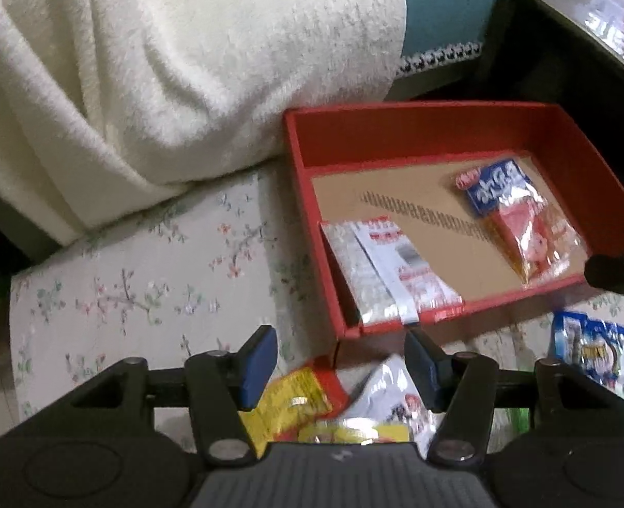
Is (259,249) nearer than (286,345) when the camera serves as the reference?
No

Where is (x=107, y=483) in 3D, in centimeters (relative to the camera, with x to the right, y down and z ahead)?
(-3.4, 3.7, 4.7)

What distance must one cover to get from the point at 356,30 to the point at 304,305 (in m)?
0.21

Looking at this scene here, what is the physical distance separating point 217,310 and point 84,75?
0.18 metres

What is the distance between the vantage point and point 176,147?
0.24 meters

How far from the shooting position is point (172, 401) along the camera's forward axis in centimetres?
9.2

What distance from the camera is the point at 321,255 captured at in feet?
0.72

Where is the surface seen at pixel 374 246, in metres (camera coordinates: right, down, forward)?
(0.043, -0.005, 0.260)

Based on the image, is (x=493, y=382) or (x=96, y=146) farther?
(x=96, y=146)

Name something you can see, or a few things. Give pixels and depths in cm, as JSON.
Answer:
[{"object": "white packet", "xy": [390, 394], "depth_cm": 22.8}, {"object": "yellow packet", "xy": [291, 404], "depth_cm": 23.0}, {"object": "blue packet", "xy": [594, 349], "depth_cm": 24.1}, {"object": "floral cloth", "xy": [147, 290], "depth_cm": 28.1}, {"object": "cream blanket", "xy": [147, 31], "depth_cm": 19.7}, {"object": "red box", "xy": [420, 129], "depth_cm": 32.2}]

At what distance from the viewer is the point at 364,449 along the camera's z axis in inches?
2.41

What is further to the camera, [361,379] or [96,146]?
[361,379]

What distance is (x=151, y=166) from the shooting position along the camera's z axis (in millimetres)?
251

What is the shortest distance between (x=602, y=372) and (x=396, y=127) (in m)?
0.27

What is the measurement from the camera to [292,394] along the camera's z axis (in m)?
0.23

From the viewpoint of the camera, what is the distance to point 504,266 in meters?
0.29

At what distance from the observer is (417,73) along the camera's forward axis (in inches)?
13.33

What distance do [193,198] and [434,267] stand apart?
0.695 feet
